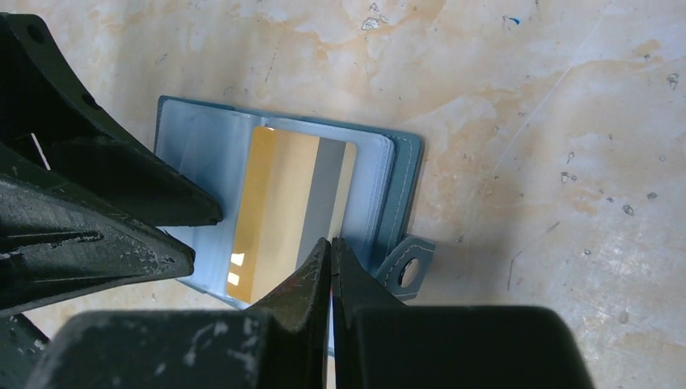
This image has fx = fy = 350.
(1) Measured from the camera, is the point at (112,237) farther than the point at (272,65)? Yes or no?
Solution: no
(2) Estimate depth: the point at (534,179). In centimeters, please. Use a full sentence.
Solution: The camera sees the point at (534,179) at a depth of 12.6 centimetres.
(3) I need to know which is nearer the camera, the point at (650,129) or the point at (294,168). Use a full sentence.
Solution: Between the point at (650,129) and the point at (294,168), the lens is nearest to the point at (650,129).
(4) Between the point at (239,159) and the point at (530,288), which is at greater depth? Use a full sentence.
Solution: Looking at the point at (239,159) and the point at (530,288), the one further back is the point at (239,159).
(5) Now find how far the point at (272,65) is from the point at (650,129). In centimeters, please. Use a full sentence.
Solution: The straight-line distance between the point at (650,129) and the point at (272,65) is 15.8 centimetres.
(6) In the actual world, the point at (112,237) is how far from the point at (294,168) in centimeters? Use a full sentence.
Solution: In the real scene, the point at (112,237) and the point at (294,168) are separated by 7.7 centimetres, point to point.
